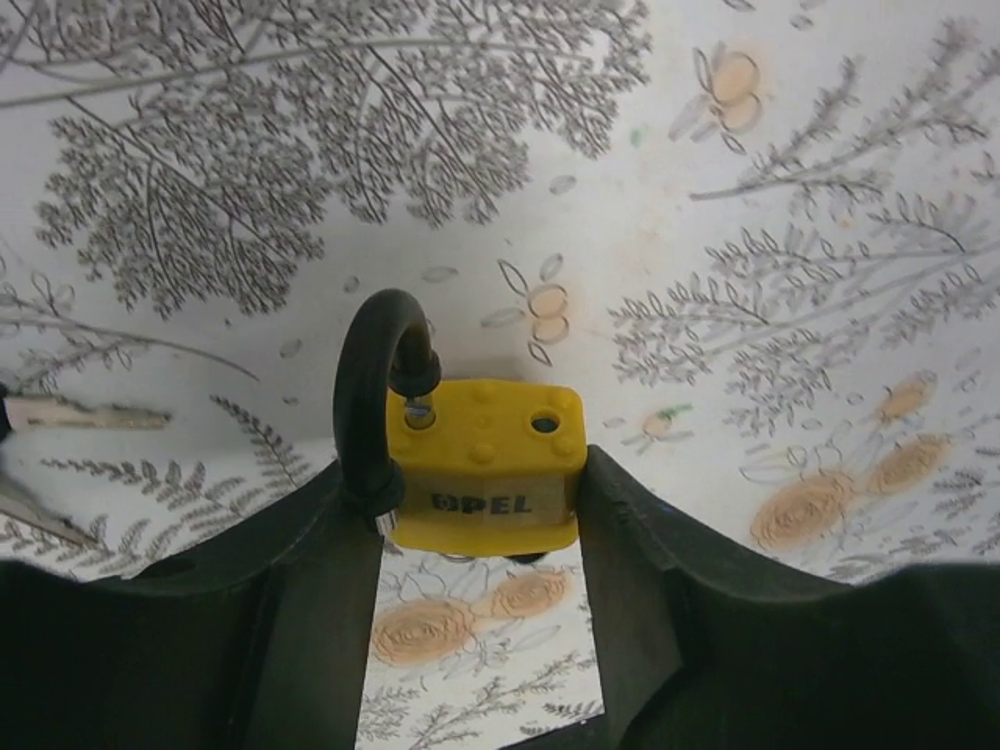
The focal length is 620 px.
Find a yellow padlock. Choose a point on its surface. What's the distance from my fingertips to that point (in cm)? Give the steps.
Where the fingertips would meet: at (482, 455), depth ≈ 14.9 cm
Yellow padlock: at (491, 472), depth ≈ 12.2 cm
Forward = object depth - fingertip depth = 12.2 - 14.9 = -2.7 cm
Right of the fingertips ≈ 0.2 cm
Down from the fingertips ≈ 0.0 cm
Straight-line distance = sqrt(forward^2 + right^2 + down^2) = sqrt((-2.7)^2 + 0.2^2 + 0.0^2) = 2.7 cm
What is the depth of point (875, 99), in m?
0.135
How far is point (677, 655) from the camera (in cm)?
6.6
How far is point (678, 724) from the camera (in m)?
0.070
